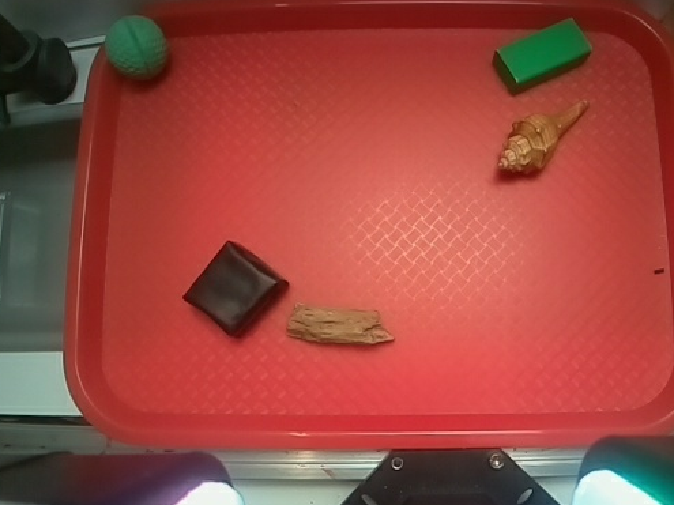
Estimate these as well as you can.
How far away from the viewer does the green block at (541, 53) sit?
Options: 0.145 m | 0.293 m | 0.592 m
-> 0.293 m
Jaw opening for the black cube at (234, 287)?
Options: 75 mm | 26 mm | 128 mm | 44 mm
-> 44 mm
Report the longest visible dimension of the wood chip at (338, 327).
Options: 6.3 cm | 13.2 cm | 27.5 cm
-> 6.3 cm
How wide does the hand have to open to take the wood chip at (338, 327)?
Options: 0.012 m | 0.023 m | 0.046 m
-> 0.023 m
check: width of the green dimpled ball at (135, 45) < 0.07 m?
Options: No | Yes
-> Yes
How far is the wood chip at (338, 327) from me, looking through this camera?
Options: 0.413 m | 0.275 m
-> 0.275 m
